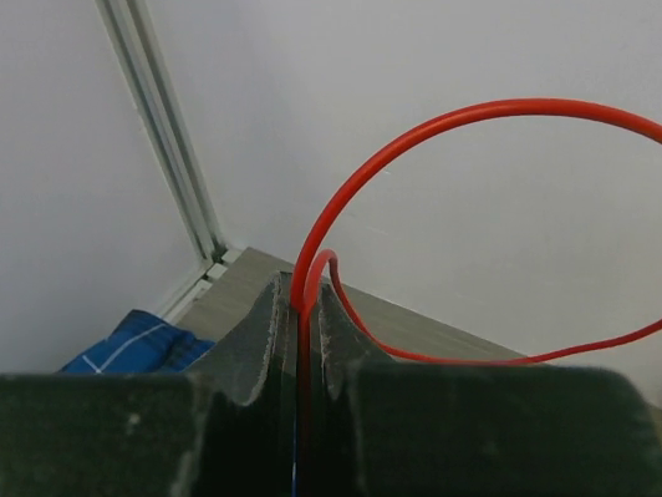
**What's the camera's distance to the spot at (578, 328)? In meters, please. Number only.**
0.413

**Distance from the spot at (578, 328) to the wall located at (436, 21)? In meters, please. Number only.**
0.273

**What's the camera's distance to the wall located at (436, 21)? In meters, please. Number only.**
0.305

